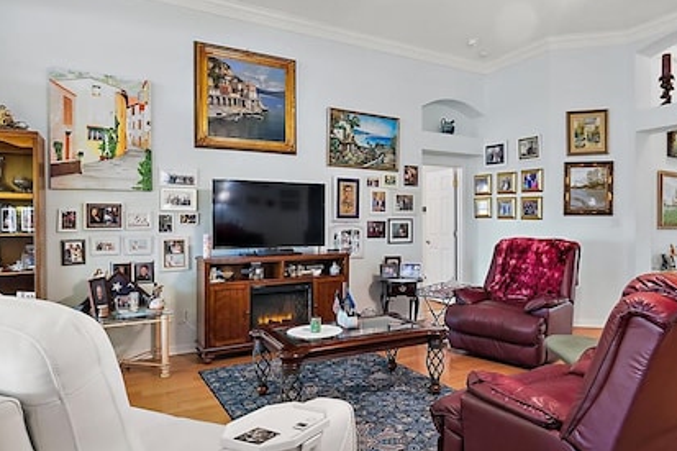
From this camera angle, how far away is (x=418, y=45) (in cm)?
562

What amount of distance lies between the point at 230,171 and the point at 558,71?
3.86 metres

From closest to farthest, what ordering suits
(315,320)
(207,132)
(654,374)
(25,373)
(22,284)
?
(25,373)
(654,374)
(315,320)
(22,284)
(207,132)

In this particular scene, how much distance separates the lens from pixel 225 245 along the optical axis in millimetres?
4501

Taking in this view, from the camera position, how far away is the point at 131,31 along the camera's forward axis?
4.42m

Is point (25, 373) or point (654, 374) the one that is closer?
point (25, 373)

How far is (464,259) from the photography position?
6550 mm

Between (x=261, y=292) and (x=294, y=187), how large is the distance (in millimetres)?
1081

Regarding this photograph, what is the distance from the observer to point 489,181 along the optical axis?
625 centimetres

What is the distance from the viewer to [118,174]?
4.35 metres

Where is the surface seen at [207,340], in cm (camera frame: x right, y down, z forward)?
(-110, 98, 423)

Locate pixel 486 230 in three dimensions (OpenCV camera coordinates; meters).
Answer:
(2.02, 0.07, 6.34)

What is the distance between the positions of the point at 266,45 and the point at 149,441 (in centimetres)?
419

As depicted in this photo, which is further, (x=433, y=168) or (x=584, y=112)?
(x=433, y=168)

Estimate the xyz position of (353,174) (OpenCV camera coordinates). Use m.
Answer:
(0.19, -0.58, 5.44)

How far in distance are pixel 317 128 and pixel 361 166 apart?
66cm

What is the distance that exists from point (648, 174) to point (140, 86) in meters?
5.33

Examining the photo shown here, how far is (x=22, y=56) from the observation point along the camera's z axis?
4069 mm

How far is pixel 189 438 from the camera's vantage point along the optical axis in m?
1.62

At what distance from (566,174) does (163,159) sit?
14.1 ft

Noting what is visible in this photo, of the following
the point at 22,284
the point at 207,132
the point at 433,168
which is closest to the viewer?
the point at 22,284

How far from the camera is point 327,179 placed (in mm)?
5277

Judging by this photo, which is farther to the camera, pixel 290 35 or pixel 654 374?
pixel 290 35
